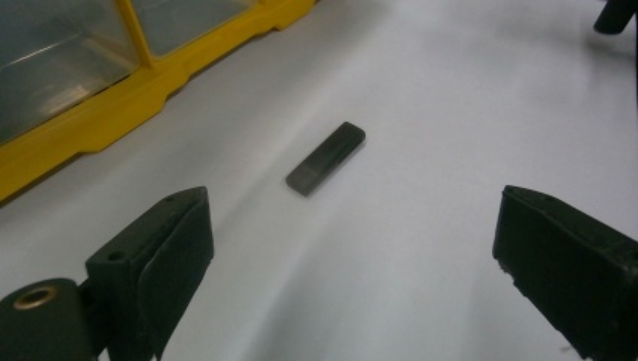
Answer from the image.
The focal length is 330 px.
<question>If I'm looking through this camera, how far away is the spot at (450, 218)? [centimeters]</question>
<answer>The camera is 19.1 centimeters from the spot at (450, 218).</answer>
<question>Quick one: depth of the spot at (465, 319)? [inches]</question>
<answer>6.1 inches.</answer>
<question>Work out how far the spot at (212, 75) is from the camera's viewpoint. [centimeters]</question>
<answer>25.5 centimeters.</answer>
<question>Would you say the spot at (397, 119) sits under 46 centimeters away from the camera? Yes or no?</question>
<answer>Yes.</answer>
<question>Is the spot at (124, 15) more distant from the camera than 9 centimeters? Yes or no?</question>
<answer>Yes.</answer>
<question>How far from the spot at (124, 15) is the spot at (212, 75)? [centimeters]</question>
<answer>They're about 7.5 centimeters apart.</answer>
